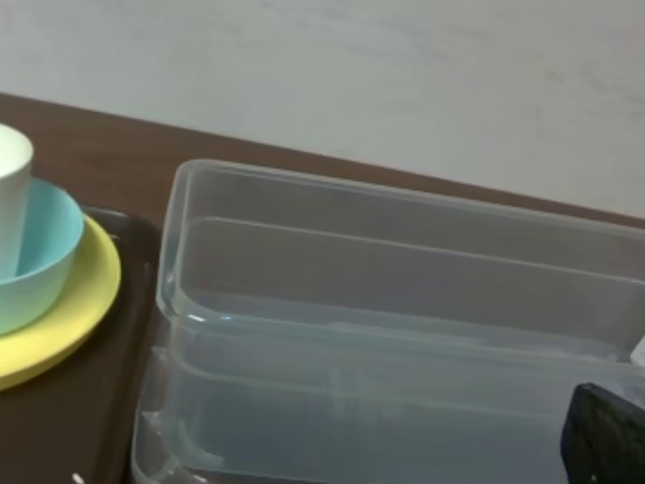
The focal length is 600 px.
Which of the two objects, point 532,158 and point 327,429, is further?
point 532,158

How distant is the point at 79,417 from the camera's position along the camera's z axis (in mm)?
277

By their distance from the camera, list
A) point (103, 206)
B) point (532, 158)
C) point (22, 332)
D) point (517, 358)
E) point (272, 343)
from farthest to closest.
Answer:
point (532, 158) → point (103, 206) → point (22, 332) → point (517, 358) → point (272, 343)

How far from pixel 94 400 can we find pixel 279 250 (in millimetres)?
130

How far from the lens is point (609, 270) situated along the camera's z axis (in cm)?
39.0

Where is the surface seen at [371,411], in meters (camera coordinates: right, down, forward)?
(0.019, 0.070, 0.253)

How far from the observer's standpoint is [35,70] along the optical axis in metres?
0.55

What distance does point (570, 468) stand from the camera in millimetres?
100

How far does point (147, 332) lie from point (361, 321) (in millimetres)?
136

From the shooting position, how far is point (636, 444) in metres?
0.08

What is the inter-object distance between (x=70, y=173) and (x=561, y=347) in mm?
390

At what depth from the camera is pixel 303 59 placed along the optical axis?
56.7cm

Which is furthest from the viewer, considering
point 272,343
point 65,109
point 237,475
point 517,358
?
point 65,109

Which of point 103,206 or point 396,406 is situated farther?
point 103,206

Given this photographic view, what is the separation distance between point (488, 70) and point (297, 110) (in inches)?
7.34

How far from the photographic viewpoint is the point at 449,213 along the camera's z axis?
351mm

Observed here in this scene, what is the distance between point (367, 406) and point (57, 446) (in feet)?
0.46

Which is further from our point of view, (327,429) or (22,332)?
(22,332)

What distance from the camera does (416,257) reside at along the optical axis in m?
0.37

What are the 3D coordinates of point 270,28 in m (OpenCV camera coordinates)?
(-0.050, -0.200, 0.549)

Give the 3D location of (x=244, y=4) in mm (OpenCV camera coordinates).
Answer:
(-72, -219, 537)

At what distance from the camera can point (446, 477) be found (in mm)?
289

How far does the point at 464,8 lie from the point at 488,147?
0.473 feet
